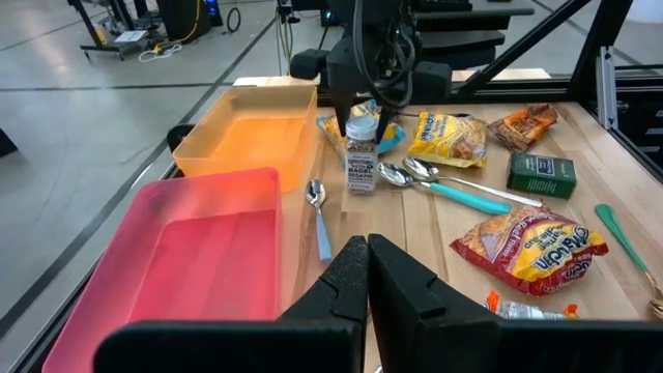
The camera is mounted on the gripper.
Query: Which is at a greater distance from the camera, the yellow snack bag at column 447, row 139 or the dark green box at column 540, row 173?
A) the yellow snack bag B) the dark green box
Result: A) the yellow snack bag
Query: Which is the more faraway one, the orange bin at column 249, row 132 or the pink bin at column 197, row 247?
A) the pink bin B) the orange bin
Result: B) the orange bin
Query: I need the depth offset of the surface at column 59, row 112 relative to the small upright spice jar at column 361, row 155, please.
A) 2.608 m B) 4.361 m
Result: A) 2.608 m
Query: distance camera the surface at column 113, row 130
A) 0.770 m B) 2.730 m C) 1.450 m
Result: B) 2.730 m
Query: Which of the light blue handle at column 320, row 216 or the surface at column 94, row 169 is the shorter distance from the camera?
A) the light blue handle at column 320, row 216 B) the surface at column 94, row 169
Result: A) the light blue handle at column 320, row 216
Query: Please determine whether the surface at column 146, row 89 is closer to the camera than the surface at column 450, row 141.
A) No B) Yes
Result: A) No
Query: i need the depth for the surface at column 609, row 136
A) 0.893 m B) 0.567 m C) 0.360 m
Result: B) 0.567 m
